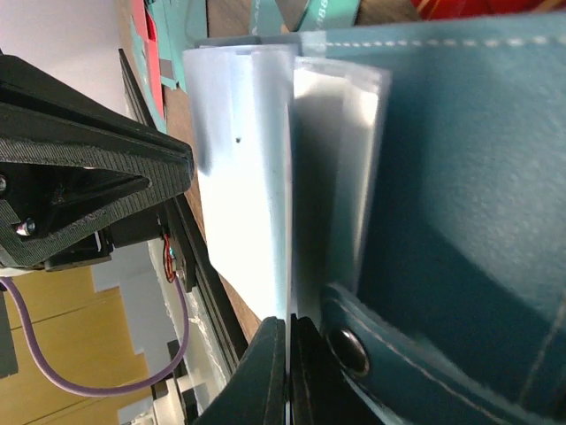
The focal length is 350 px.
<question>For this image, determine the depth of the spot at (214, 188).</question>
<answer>14.0 cm or so.</answer>
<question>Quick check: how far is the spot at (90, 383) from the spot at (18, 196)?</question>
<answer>They're about 363.9 cm apart.</answer>
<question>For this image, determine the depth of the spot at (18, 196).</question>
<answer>12.4 cm, roughly.</answer>
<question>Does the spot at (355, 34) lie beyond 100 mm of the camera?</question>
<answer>no</answer>
